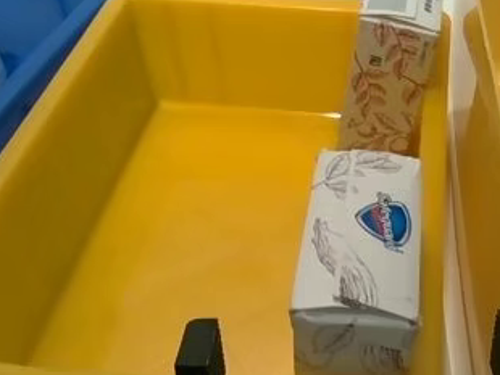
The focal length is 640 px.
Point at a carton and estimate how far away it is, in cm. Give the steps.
Pixel: (400, 15)
Opposite edges: (355, 46), (433, 61)
Apparent size = √((433 − 355)² + (61 − 46)²) = 79 px
Physical size ≈ 3.4 cm
Depth = focal length × physical size ÷ apparent size = 640 × 3.4 ÷ 79 = 27.5 cm
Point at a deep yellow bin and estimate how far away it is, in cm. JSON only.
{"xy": [139, 210], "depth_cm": 32.4}
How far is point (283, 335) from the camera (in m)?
0.278
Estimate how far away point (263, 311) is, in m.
0.287
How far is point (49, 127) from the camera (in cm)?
26.7
